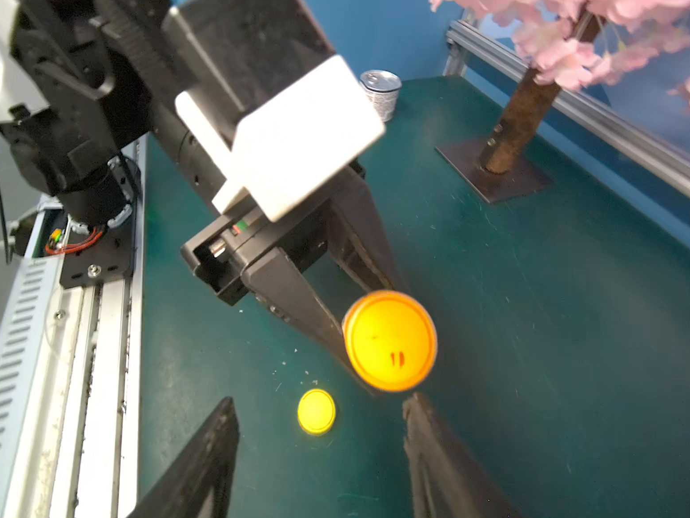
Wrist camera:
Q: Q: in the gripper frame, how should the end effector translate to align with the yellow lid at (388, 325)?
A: right by 0.027 m and up by 0.011 m
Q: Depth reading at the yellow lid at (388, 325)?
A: 0.116 m
